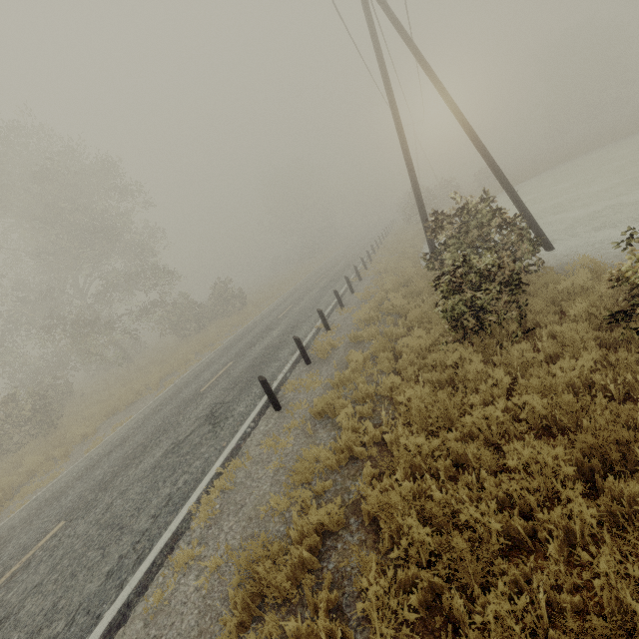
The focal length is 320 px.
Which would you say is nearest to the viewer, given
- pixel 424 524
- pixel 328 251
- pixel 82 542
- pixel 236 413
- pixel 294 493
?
pixel 424 524

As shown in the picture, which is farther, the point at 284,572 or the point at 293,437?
the point at 293,437

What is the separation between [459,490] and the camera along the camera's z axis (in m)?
4.00

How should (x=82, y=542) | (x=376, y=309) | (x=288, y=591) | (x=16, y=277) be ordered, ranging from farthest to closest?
1. (x=16, y=277)
2. (x=376, y=309)
3. (x=82, y=542)
4. (x=288, y=591)

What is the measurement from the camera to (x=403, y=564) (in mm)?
3641

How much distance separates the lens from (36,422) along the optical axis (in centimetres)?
1753

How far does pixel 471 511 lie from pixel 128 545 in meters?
5.81

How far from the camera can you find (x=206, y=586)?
443 centimetres

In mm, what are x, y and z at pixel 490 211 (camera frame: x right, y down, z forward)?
(4589, -2903, 8562)

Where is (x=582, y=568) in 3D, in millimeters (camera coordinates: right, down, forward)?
(2559, 2423, 3107)

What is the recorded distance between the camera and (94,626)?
4438 mm

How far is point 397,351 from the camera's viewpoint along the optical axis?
8.41m

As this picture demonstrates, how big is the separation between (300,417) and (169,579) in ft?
12.1

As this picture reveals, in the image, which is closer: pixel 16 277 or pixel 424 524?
pixel 424 524

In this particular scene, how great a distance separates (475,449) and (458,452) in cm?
30

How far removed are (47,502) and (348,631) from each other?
31.7 feet

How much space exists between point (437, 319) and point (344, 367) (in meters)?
2.91

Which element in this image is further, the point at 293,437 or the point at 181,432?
the point at 181,432

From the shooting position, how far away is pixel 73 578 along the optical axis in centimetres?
542

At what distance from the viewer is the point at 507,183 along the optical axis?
1096 cm
